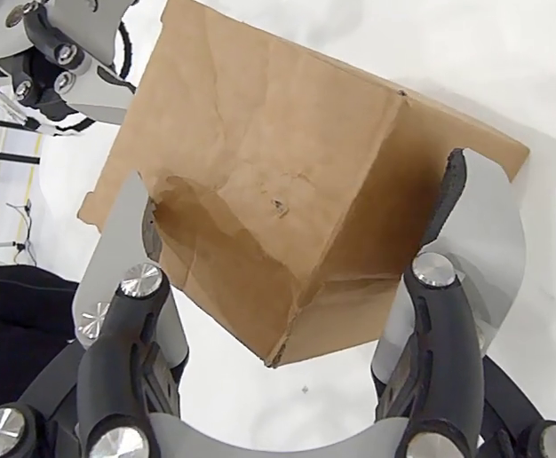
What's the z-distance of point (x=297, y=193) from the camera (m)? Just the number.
0.102

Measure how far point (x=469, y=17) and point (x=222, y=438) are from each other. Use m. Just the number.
0.267

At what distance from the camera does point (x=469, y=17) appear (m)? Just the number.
0.157

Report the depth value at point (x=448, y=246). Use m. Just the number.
0.085

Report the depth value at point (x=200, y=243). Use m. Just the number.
0.120

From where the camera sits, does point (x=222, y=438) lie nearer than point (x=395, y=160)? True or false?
False

